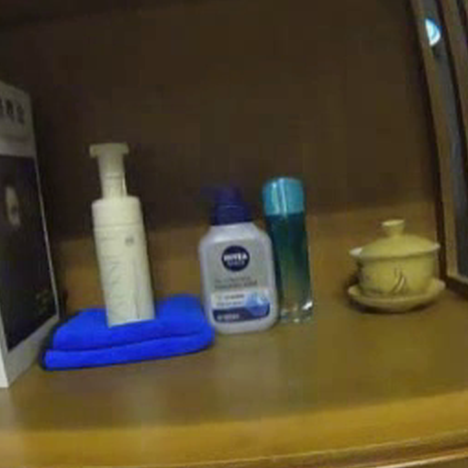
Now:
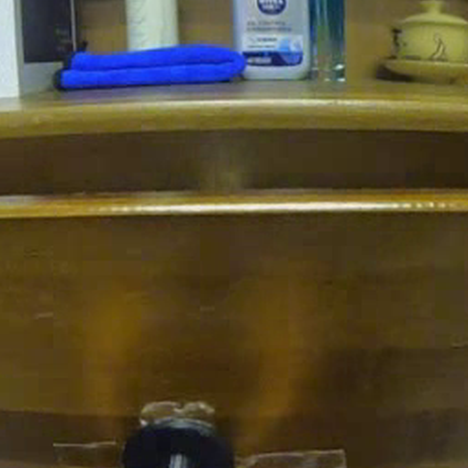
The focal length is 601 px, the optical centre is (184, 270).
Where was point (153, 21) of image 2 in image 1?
[126, 283]
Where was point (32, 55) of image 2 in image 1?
[15, 337]
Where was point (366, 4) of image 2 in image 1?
[328, 220]
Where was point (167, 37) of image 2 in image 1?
[141, 299]
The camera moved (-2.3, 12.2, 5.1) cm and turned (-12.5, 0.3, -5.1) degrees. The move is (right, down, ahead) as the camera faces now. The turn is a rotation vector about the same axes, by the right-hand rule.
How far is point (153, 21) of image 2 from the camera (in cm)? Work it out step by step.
In image 1: (126, 283)
Lens distortion: too large to triangulate
Depth by eye: about 44.6 cm
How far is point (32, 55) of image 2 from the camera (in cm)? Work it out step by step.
In image 1: (15, 337)
Lens distortion: too large to triangulate
Depth by eye: about 39.5 cm
